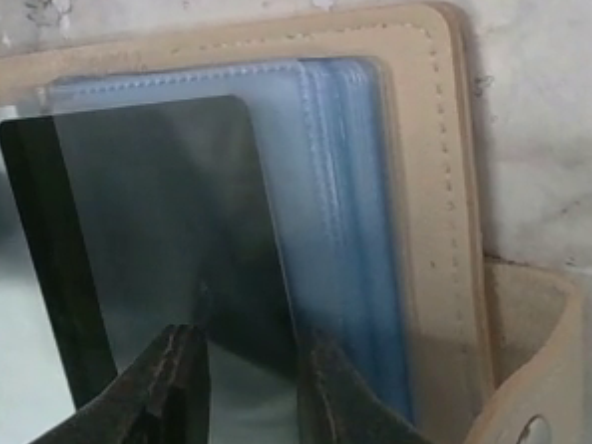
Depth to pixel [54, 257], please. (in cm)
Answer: 16.9 cm
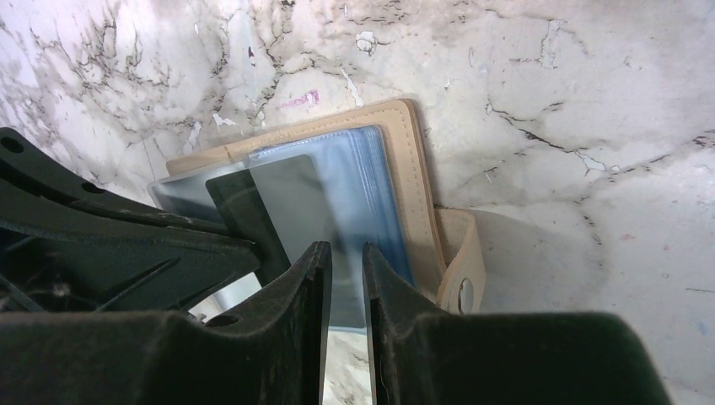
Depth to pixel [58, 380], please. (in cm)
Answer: 3.0 cm
